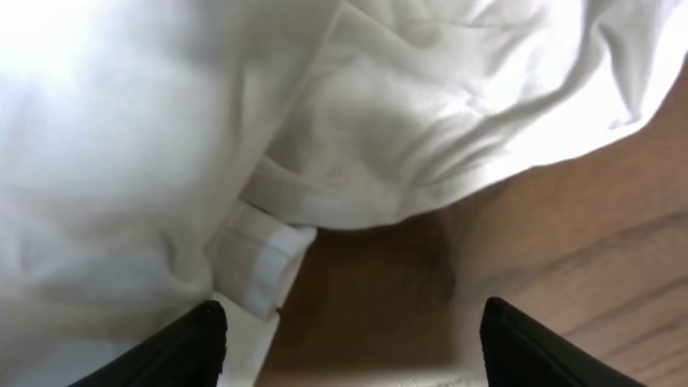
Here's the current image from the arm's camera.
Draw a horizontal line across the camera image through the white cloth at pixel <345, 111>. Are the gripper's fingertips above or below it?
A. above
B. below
B. below
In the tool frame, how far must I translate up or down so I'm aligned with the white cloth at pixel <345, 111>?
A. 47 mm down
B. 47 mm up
B. 47 mm up
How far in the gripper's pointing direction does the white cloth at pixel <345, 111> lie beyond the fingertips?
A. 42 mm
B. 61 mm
A. 42 mm
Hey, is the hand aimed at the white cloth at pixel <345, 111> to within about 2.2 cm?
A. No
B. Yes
A. No
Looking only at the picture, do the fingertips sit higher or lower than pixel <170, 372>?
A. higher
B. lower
A. higher
